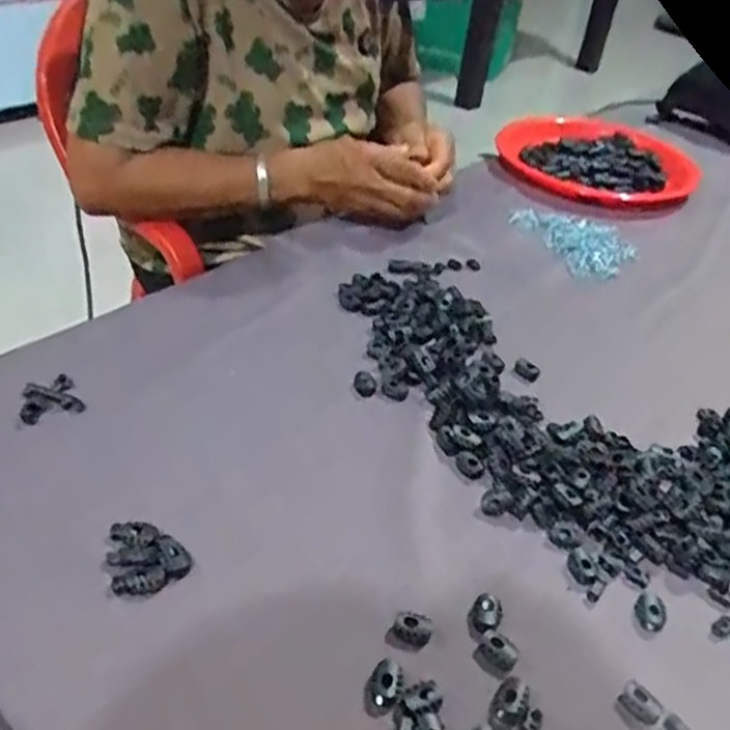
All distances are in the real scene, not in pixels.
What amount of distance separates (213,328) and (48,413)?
15.5cm

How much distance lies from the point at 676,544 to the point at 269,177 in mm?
521

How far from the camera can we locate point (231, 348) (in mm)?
612

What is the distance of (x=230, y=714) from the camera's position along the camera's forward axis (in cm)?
40.3

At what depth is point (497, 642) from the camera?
41.1 centimetres

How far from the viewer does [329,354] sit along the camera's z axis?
0.624 meters

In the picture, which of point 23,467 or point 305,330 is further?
point 305,330

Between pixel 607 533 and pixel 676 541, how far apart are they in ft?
0.149

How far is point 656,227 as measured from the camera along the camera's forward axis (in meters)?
0.894

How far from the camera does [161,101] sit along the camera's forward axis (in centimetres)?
74.0

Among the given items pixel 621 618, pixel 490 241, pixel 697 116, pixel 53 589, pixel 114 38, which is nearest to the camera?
pixel 621 618

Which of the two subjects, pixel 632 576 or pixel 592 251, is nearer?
pixel 632 576

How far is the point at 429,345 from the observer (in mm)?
618

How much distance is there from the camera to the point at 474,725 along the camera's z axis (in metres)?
0.374

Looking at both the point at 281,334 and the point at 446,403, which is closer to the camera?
the point at 446,403

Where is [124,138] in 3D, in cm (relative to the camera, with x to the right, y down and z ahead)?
(-23.8, -22.5, 73.0)

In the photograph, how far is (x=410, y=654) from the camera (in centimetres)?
40.8

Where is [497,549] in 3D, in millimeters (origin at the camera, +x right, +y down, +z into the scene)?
(85, 118, 471)

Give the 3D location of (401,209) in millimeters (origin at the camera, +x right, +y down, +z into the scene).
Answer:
(40, -167, 791)

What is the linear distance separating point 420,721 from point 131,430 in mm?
309

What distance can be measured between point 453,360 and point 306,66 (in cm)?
42.5

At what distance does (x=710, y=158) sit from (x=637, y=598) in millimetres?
844

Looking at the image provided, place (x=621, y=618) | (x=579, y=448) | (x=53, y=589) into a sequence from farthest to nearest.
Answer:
(x=53, y=589), (x=579, y=448), (x=621, y=618)
